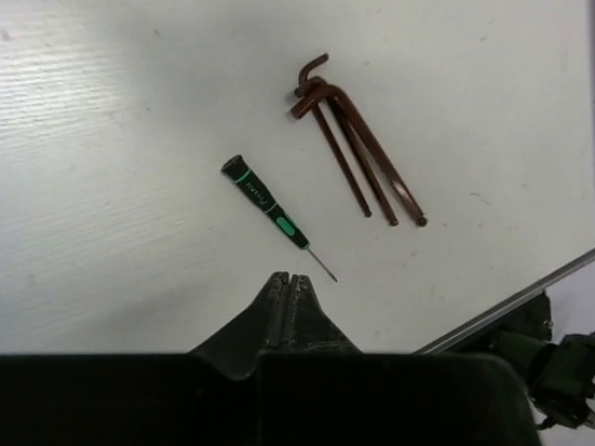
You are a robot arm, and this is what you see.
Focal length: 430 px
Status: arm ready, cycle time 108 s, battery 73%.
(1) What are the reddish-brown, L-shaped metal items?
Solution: They are hex keys, also called Allen keys.
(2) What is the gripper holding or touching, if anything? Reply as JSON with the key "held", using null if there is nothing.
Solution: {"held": null}
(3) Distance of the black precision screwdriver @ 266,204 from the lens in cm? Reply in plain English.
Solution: The z-distance from the camera to the black precision screwdriver @ 266,204 is 33.7cm.
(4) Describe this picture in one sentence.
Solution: A wrist camera looks down past a dark gripper at a pale surface with a small black and green screwdriver and three reddish-brown hex keys on it.
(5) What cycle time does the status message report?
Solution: The reported cycle time is 108 s.
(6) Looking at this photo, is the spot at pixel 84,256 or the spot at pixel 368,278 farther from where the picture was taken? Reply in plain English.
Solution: As for the spot at pixel 84,256 and the spot at pixel 368,278, the farther away is the spot at pixel 368,278.
